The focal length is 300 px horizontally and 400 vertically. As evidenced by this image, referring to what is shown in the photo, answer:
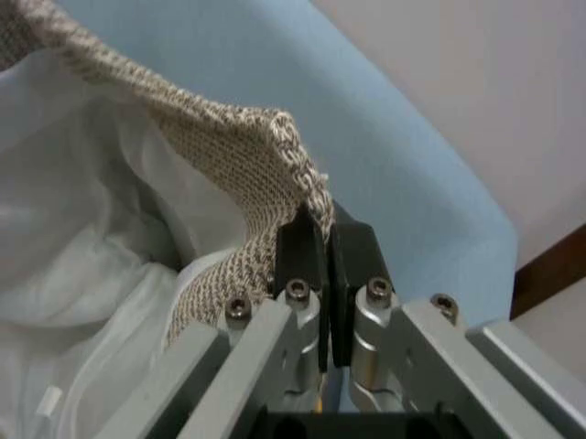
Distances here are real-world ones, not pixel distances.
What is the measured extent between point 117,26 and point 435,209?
0.668 metres

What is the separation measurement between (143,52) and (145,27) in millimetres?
37

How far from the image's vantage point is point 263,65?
1.679ft

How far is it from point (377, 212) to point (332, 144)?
119 millimetres

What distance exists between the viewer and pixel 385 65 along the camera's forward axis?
22.12 inches

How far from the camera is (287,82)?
1.659 feet

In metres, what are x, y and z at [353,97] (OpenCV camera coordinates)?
(0.104, -0.153, 0.486)

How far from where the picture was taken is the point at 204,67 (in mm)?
558

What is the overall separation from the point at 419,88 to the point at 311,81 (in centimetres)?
21.5

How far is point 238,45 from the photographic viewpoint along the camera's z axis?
518mm

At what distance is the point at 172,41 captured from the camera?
1.862ft

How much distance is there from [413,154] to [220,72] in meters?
0.360

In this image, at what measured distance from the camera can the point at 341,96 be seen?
48.7cm

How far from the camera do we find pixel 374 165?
0.496m

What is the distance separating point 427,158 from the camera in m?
0.492

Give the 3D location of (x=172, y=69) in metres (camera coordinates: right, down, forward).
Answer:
(-0.234, -0.227, 0.587)

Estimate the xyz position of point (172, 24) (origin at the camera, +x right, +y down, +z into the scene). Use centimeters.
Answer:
(-22.1, -27.8, 55.4)
